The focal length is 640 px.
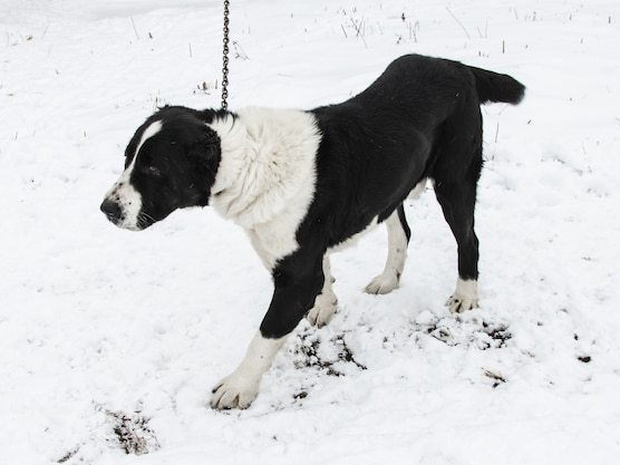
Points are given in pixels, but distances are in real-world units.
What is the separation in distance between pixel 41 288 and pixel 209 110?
78.2 inches

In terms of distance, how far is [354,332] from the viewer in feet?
12.7

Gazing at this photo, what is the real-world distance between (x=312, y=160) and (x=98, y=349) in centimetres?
175

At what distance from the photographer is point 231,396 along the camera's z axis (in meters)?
3.33

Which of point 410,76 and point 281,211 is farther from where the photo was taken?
point 410,76

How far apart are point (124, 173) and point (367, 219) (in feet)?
4.22

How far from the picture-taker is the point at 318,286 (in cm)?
331

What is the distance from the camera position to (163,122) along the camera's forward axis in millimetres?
2951

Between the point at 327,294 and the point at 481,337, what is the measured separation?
38.0 inches

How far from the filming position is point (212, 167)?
294 cm

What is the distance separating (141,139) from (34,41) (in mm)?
7978

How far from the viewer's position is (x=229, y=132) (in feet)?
9.92

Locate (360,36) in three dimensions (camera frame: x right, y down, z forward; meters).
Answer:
(0.69, -2.66, 8.60)

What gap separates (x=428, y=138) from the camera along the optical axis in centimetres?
355

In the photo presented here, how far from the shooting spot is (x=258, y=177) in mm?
3025

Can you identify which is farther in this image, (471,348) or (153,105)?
(153,105)

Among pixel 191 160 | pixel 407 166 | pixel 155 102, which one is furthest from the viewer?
pixel 155 102

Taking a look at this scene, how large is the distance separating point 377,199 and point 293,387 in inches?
44.5

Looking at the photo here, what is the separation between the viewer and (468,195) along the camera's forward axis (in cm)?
389

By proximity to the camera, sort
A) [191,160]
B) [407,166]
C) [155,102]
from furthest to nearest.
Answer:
1. [155,102]
2. [407,166]
3. [191,160]

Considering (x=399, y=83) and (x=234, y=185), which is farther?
(x=399, y=83)

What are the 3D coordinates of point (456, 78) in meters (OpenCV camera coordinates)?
(0.85, -0.89, 3.68)

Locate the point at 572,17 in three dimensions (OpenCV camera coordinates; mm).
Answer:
(3588, -2941, 8620)
